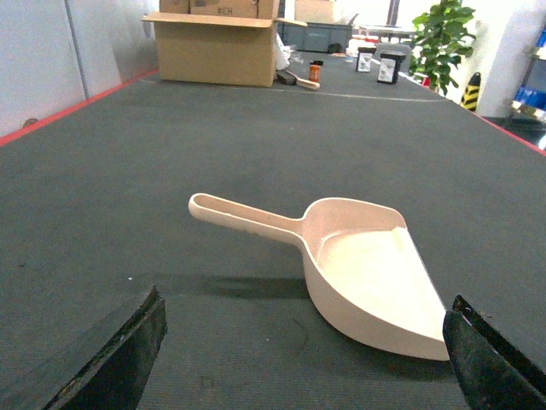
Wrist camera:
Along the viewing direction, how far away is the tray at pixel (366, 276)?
41 cm

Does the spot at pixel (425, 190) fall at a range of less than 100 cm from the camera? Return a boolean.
true

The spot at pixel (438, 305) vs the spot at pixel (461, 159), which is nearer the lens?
the spot at pixel (438, 305)

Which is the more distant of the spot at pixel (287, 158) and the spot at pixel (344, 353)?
the spot at pixel (287, 158)

